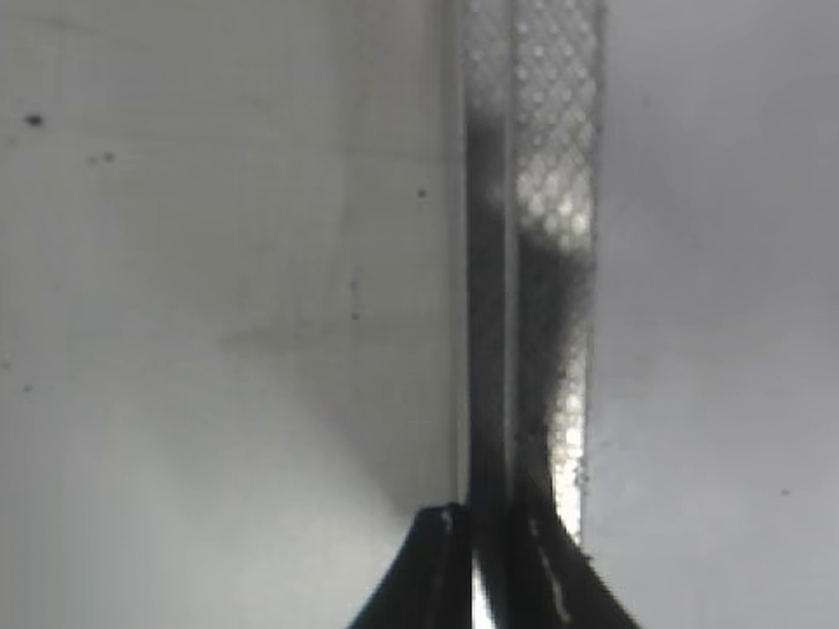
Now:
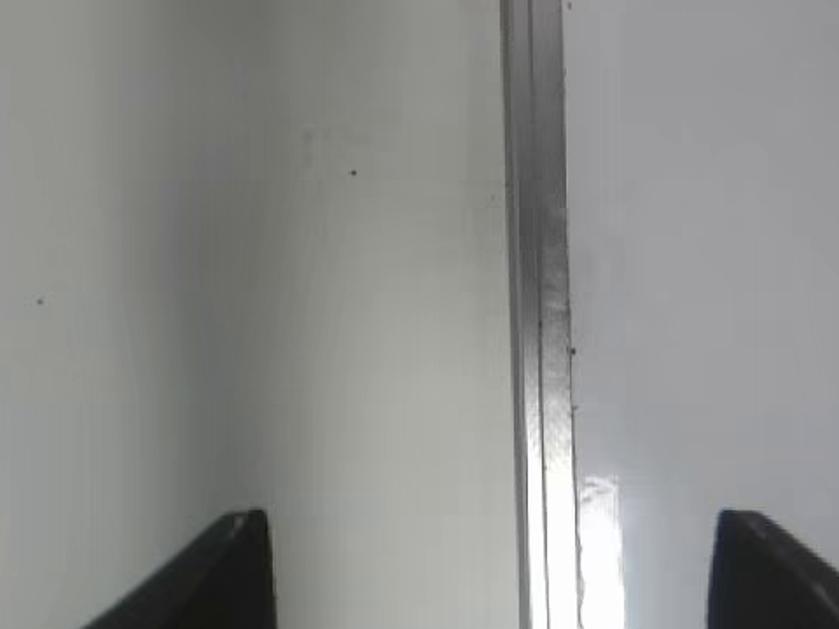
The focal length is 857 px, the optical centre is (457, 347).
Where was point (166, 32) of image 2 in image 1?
out of view
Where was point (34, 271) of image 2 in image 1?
out of view
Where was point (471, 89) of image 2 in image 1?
out of view
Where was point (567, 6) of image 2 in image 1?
out of view
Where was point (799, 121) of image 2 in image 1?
out of view
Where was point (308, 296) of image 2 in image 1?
[6, 431]
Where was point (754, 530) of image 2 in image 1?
on the gripper
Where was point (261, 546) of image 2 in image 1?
on the gripper
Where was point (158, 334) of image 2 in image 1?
out of view
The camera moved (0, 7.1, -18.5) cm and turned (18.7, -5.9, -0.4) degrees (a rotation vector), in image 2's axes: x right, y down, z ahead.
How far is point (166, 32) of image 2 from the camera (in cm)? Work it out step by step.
Match in image 1: out of view, so can't triangulate
Estimated depth ≈ 30.2 cm
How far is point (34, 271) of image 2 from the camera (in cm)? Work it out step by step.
Match in image 1: out of view, so can't triangulate
Estimated depth ≈ 30.6 cm
